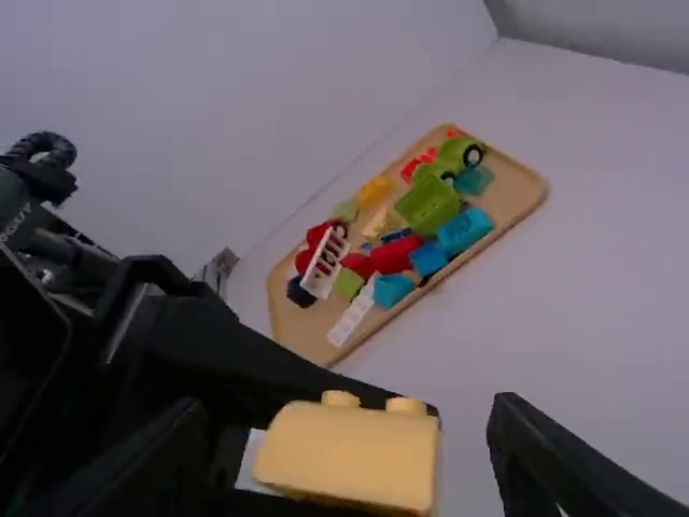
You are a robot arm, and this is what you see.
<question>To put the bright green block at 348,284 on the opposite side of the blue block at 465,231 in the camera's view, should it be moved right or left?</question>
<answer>Right</answer>
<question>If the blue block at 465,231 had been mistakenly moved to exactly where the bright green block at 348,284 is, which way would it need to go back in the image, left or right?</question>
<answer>Right</answer>
